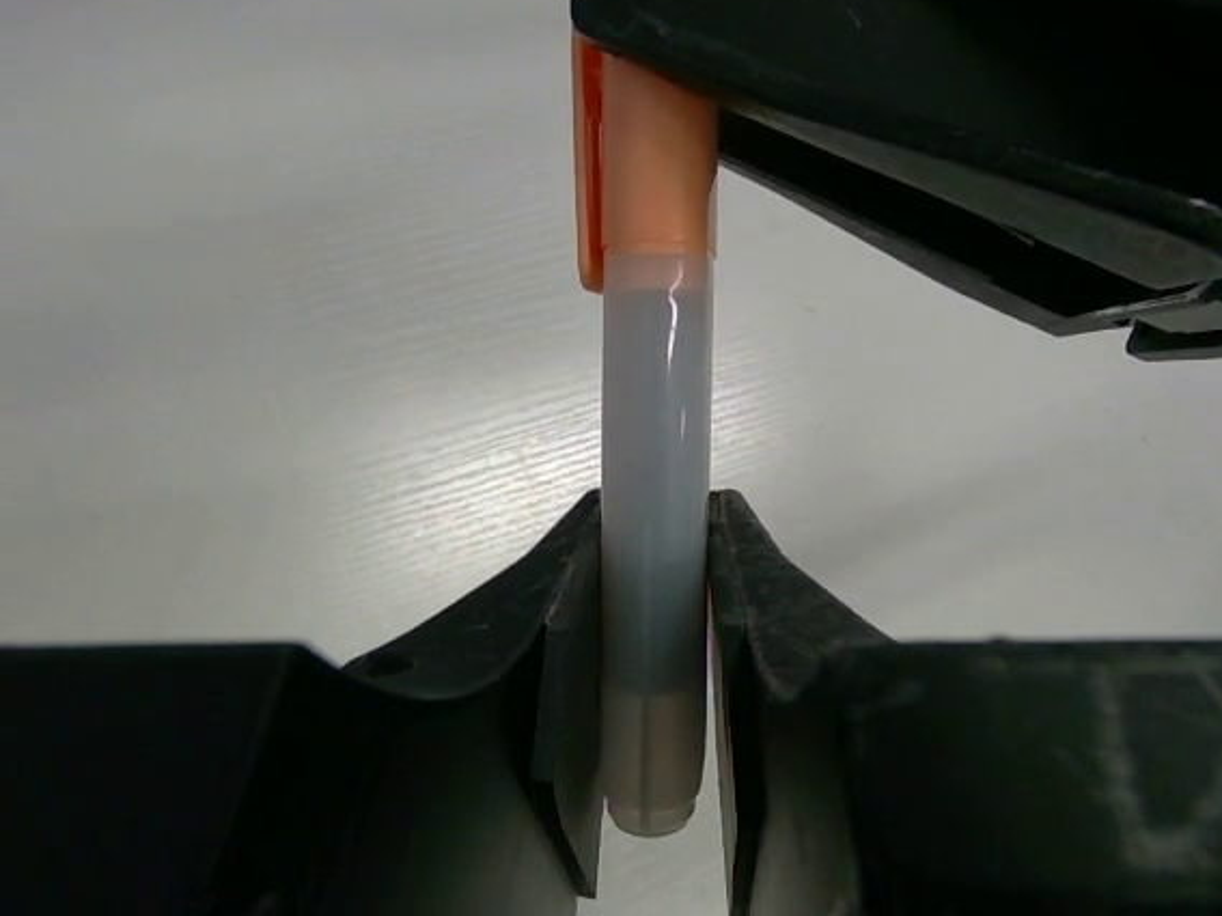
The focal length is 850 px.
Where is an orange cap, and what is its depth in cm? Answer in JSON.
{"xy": [643, 130], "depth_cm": 10.6}
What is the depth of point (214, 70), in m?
0.318
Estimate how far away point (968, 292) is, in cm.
14.1
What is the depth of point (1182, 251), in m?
0.084
